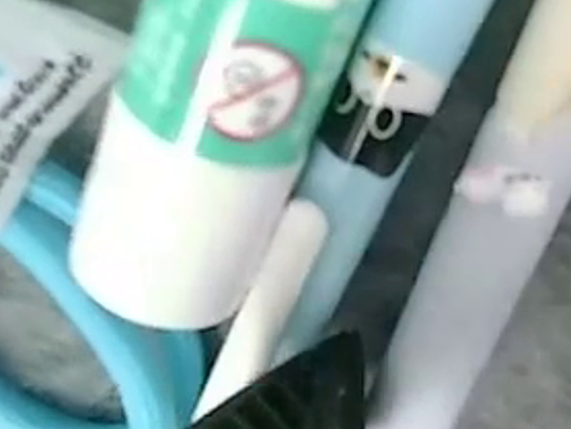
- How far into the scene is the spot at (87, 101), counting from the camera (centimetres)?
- About 11.2 cm from the camera.
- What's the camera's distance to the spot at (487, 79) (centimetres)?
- About 10.3 cm.
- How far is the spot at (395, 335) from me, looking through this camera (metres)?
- Estimated at 0.121 m.
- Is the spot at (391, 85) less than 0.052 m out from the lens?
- No
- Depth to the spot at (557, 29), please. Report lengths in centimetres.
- Roughly 9.3 cm from the viewpoint.
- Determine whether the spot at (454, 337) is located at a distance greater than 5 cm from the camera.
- Yes
